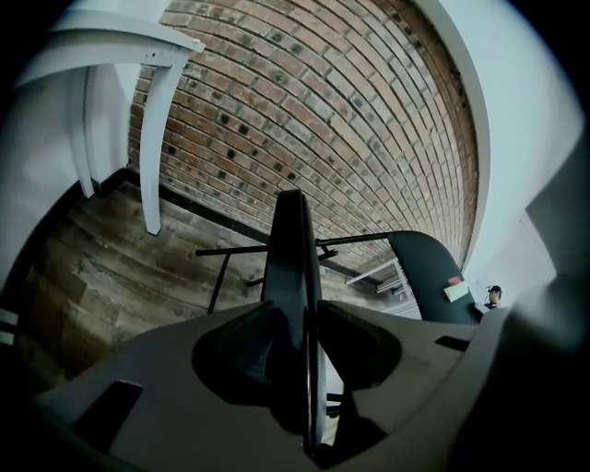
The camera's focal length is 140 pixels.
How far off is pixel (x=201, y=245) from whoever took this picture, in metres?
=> 0.63 metres
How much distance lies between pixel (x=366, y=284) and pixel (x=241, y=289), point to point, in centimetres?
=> 142 centimetres
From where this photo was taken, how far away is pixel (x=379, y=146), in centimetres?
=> 48 centimetres
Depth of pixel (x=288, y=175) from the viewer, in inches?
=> 23 inches
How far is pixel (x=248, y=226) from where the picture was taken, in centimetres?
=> 81 centimetres
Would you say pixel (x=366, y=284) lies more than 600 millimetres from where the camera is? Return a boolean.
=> true
